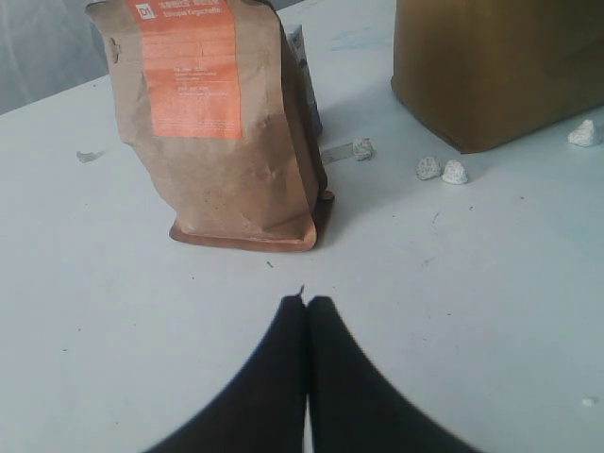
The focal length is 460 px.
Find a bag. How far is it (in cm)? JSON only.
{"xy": [212, 112], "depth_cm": 25.1}
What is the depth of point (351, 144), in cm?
42.1
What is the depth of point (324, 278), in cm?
30.3
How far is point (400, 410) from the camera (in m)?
0.07
